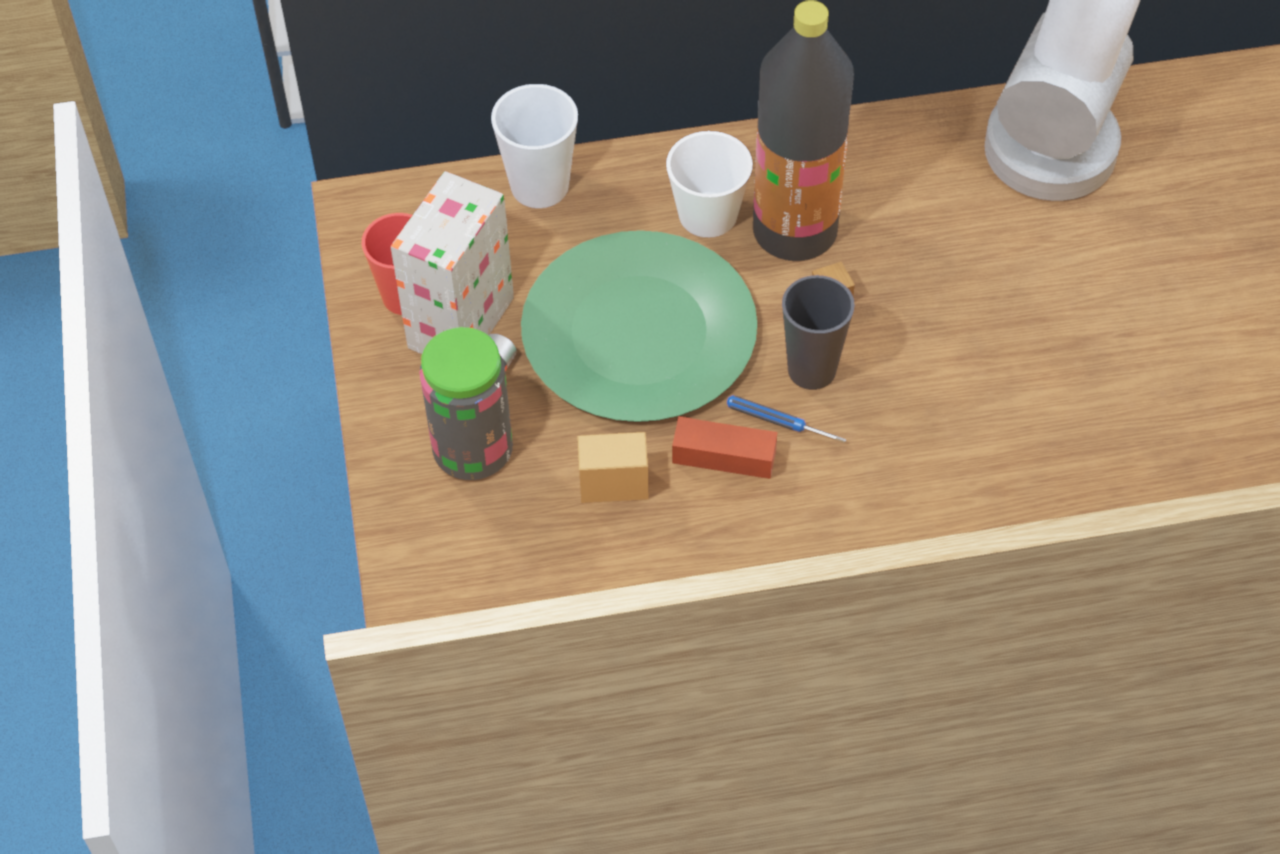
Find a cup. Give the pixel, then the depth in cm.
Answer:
(536, 142), 230.2 cm

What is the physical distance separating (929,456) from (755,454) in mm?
172

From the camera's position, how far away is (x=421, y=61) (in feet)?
8.501

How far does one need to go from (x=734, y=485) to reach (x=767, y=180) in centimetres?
30.7

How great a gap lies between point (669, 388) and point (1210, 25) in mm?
1043

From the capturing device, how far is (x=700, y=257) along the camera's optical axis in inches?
88.24

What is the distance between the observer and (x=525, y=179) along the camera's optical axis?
7.389 ft

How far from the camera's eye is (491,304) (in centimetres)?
217.9

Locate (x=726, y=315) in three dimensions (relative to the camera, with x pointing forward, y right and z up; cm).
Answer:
(220.4, 8.6, 11.1)

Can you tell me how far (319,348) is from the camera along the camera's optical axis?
315.9cm

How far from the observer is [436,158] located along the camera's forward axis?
2.736 metres

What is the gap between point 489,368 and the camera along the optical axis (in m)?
1.998

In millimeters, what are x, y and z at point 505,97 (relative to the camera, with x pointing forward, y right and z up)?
(2238, -136, 333)

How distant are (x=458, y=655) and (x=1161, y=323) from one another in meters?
0.924

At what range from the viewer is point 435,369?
6.555ft

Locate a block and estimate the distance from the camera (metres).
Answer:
(724, 447), 2.092 metres

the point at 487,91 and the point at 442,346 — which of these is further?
the point at 487,91

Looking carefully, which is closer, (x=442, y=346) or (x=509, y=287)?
(x=442, y=346)

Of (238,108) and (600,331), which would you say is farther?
(238,108)
